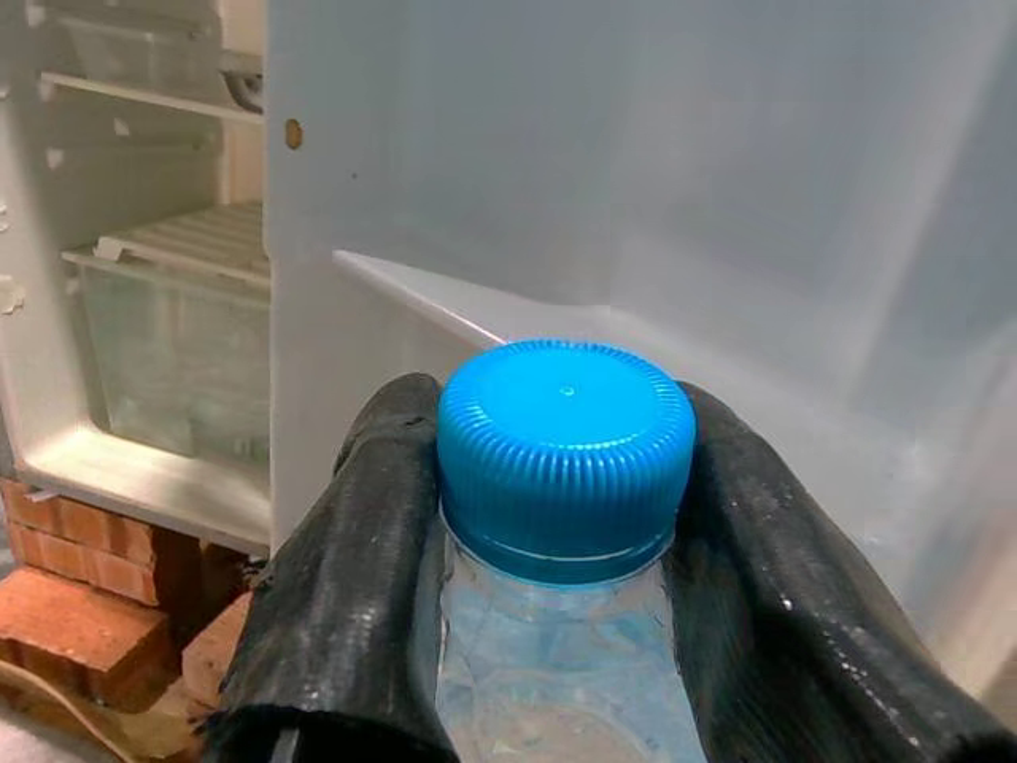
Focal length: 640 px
Give your best guess for how wide the cap near (566, 437) is. (in cm)
Answer: 2.8
For this image, determine the depth of the cap near (566, 437). (in cm)
Answer: 6.7
